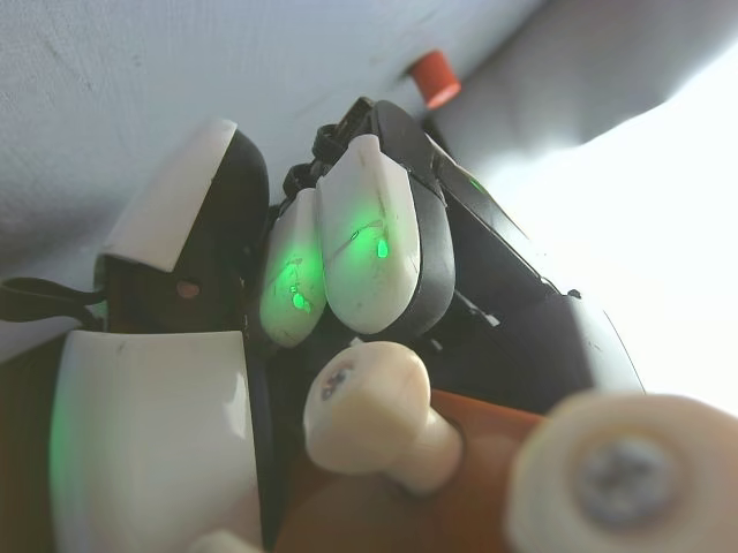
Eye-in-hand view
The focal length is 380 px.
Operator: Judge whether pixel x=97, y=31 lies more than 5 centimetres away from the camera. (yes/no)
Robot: Yes
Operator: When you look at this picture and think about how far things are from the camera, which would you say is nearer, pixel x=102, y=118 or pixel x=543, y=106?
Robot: Pixel x=102, y=118
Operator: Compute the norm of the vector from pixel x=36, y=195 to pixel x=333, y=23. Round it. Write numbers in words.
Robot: Eighteen centimetres
